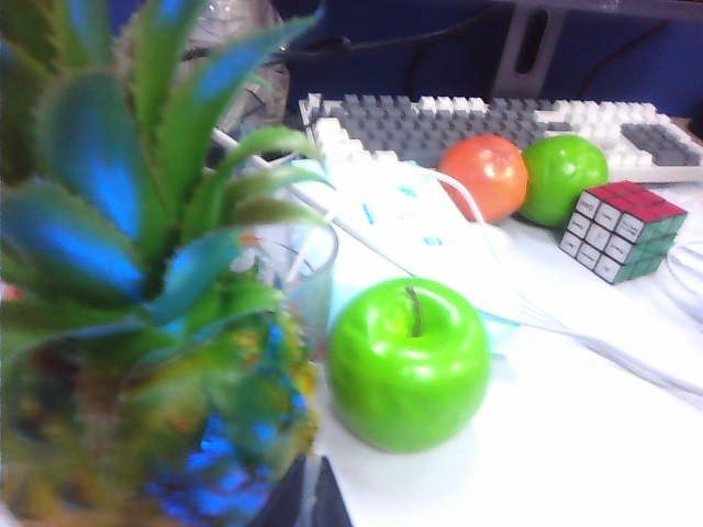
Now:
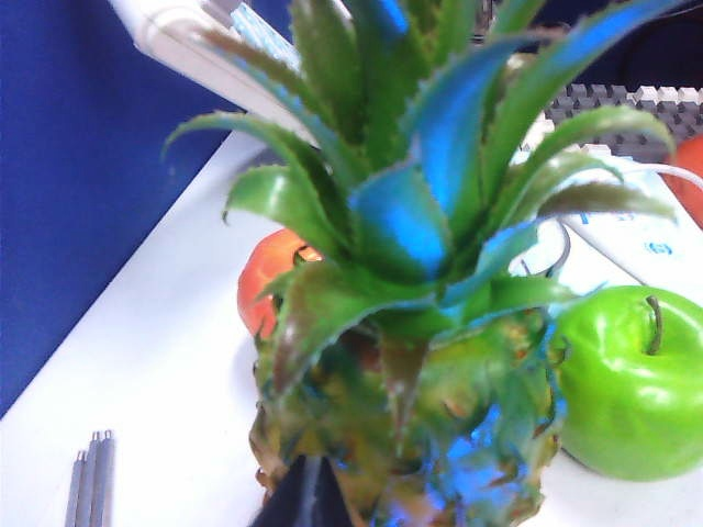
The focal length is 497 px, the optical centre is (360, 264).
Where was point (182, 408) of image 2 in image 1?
out of view
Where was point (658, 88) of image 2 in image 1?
[436, 98]
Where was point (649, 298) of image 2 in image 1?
[407, 287]
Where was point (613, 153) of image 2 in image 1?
[399, 158]
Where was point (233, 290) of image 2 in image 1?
hidden
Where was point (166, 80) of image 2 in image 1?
out of view
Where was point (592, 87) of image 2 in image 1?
[381, 97]
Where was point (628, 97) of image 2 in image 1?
[412, 106]
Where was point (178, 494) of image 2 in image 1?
out of view
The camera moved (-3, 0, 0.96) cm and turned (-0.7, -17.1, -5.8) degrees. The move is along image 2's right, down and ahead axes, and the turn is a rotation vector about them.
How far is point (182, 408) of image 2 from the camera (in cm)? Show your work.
In image 1: out of view, so can't triangulate
Depth by eye ~ 24.4 cm
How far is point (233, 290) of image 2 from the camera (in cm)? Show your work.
In image 1: hidden, so can't triangulate
Depth by eye ~ 31.2 cm
